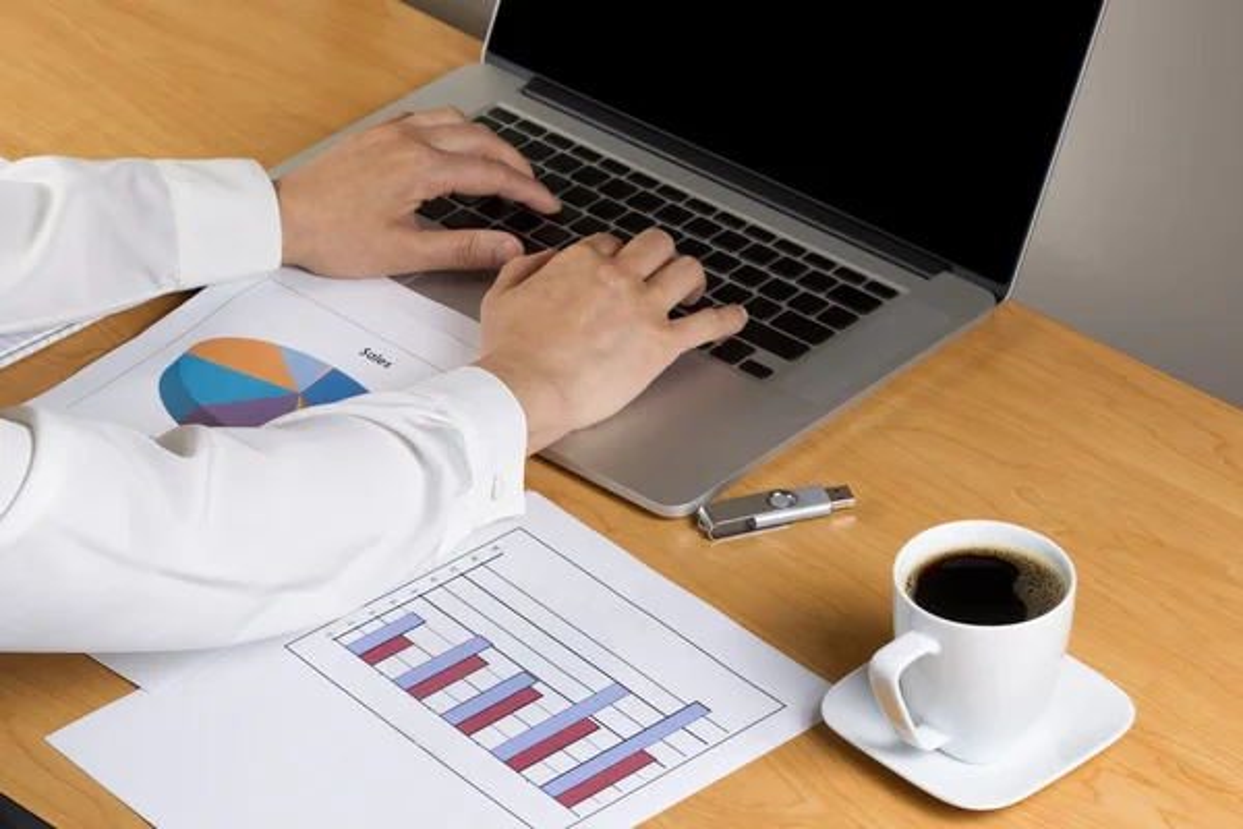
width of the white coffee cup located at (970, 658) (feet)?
Just about 0.2 feet.

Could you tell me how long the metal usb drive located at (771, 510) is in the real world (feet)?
Roughly 0.2 feet at its longest.

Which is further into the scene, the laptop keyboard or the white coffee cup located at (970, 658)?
The laptop keyboard lies farther out.

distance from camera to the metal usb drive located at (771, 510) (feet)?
It's about 4.2 feet away.

